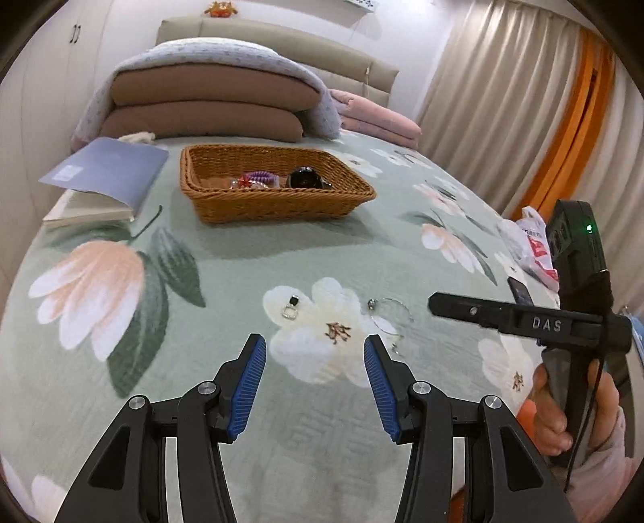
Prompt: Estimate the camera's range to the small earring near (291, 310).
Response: 24.8 cm.

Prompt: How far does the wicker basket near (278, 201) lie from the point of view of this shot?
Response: 31.3 cm.

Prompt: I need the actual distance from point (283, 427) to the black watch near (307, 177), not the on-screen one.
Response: 35.1 cm.

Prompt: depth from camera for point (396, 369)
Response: 8.7 cm.

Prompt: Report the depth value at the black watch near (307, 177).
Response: 38.2 cm.

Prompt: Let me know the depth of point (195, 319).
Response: 20.8 cm.

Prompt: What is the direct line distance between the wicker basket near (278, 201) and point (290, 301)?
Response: 13.8 cm.

